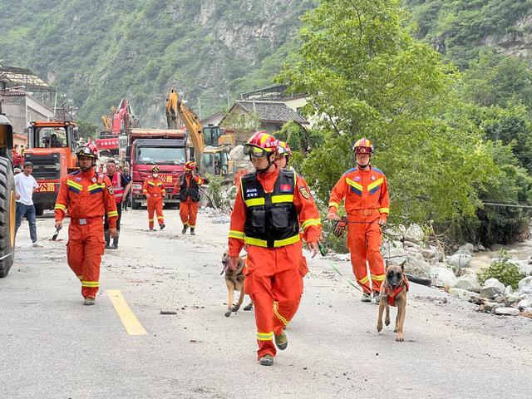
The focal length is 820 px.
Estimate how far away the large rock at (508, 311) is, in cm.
1085.9
